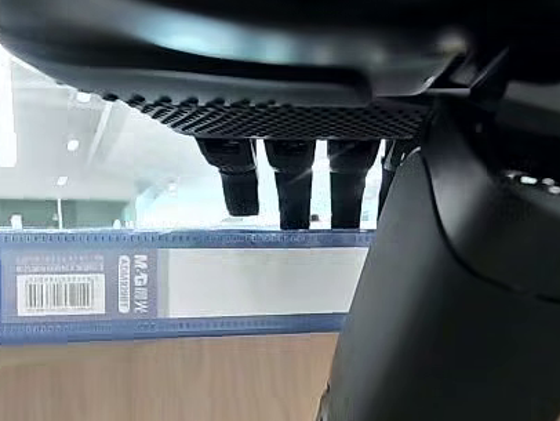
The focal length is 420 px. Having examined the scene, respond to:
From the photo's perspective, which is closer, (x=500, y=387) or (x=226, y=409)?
(x=500, y=387)

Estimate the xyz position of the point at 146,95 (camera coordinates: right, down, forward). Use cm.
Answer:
(-2.0, -1.8, 6.8)

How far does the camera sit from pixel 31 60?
0.227 ft

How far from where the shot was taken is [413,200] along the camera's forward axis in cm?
6.2

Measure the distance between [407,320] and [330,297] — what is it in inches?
3.18

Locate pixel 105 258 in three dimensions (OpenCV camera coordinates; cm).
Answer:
(-5.6, 1.6, 14.4)

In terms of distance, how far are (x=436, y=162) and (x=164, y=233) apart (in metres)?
0.109

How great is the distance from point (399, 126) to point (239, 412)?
0.272 metres

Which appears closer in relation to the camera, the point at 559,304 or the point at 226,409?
the point at 559,304

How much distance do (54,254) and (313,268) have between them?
3.34 inches

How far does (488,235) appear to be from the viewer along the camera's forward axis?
0.052 m

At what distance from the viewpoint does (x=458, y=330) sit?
0.058 metres

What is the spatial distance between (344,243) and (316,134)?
0.065m

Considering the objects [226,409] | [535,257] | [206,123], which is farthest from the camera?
[226,409]

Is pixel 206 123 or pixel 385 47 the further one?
pixel 206 123

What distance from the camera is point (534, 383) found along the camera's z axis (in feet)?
0.192

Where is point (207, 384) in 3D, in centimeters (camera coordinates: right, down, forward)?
(-4.9, 11.9, 29.5)

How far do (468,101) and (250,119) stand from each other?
0.141ft

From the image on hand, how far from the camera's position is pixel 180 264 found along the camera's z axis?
0.145 meters

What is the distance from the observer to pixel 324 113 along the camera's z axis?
79 mm

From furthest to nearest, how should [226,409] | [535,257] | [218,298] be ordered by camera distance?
[226,409]
[218,298]
[535,257]

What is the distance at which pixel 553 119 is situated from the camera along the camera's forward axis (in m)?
0.050

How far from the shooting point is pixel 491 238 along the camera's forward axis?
52 millimetres
